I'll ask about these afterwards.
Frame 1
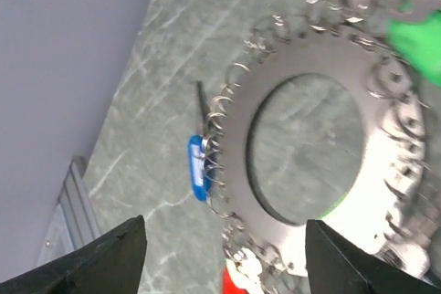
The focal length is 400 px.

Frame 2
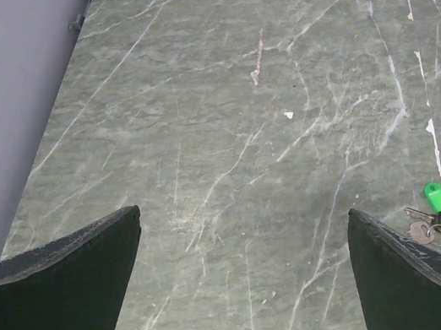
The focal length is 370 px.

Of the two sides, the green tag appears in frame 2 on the right.
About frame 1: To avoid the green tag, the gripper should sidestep left.
